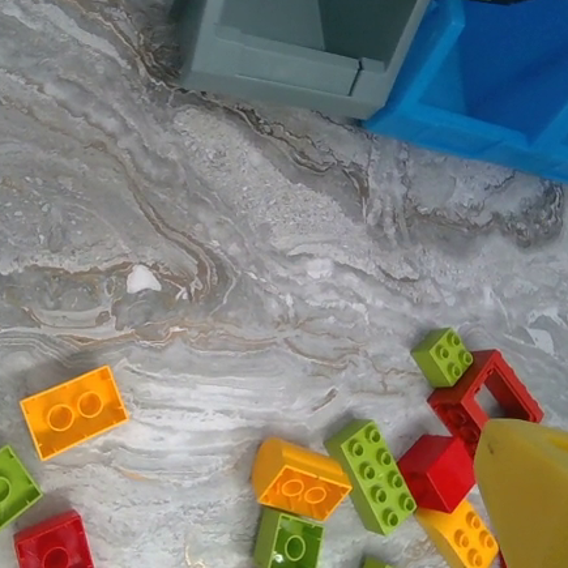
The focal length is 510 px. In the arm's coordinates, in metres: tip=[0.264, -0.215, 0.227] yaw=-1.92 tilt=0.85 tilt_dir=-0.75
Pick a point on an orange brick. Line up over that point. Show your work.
Orange brick: at (72, 411)
Spot straight below the gripper: (67, 433)
Gap right in the picture ≈ 0.001 m
Gap up in the picture ≈ 0.011 m
Picture right, in the arm's axes = (cos(yaw), sin(yaw)) = (cos(-1.92), sin(-1.92)) = (-0.342, -0.940)
Picture up, in the arm's axes = (-sin(yaw), cos(yaw)) = (0.940, -0.342)
Move = gap right × picture right + gap up × picture up = 0.001 × (-0.342, -0.940) + 0.011 × (0.940, -0.342) = (0.010, -0.005) m
New position = tip + move = (0.264, -0.215) + (0.010, -0.005) = (0.274, -0.220) m
Distance to move = √(0.010² + (-0.005)²) = 0.011 m
Lined up already (within 0.02 m)? 0.011 < 0.02, so yes
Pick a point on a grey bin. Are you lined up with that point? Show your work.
Grey bin: at (307, 25)
Spot straight below the gripper: (67, 433)
Gap right in the picture ≈ 0.163 m
Gap up in the picture ≈ 0.318 m
Picture right, in the arm's axes = (cos(yaw), sin(yaw)) = (cos(-1.92), sin(-1.92)) = (-0.342, -0.940)
Picture up, in the arm's axes = (-sin(yaw), cos(yaw)) = (0.940, -0.342)
Move = gap right × picture right + gap up × picture up = 0.163 × (-0.342, -0.940) + 0.318 × (0.940, -0.342) = (0.243, -0.262) m
New position = tip + move = (0.264, -0.215) + (0.243, -0.262) = (0.507, -0.477) m
Distance to move = √(0.243² + (-0.262)²) = 0.357 m
Lined up (within 0.02 m)? 0.357 ≥ 0.02, so no
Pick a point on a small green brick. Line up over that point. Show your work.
Small green brick: at (290, 541)
Spot straight below the gripper: (67, 433)
Gap right in the picture ≈ 0.134 m
Gap up in the picture ≈ -0.060 m
Picture right, in the arm's axes = (cos(yaw), sin(yaw)) = (cos(-1.92), sin(-1.92)) = (-0.342, -0.940)
Picture up, in the arm's axes = (-sin(yaw), cos(yaw)) = (0.940, -0.342)
Move = gap right × picture right + gap up × picture up = 0.134 × (-0.342, -0.940) + (-0.060) × (0.940, -0.342) = (-0.102, -0.105) m
New position = tip + move = (0.264, -0.215) + (-0.102, -0.105) = (0.162, -0.320) m
Distance to move = √((-0.102)² + (-0.105)²) = 0.146 m
Lined up already (within 0.02 m)? 0.146 ≥ 0.02, so no
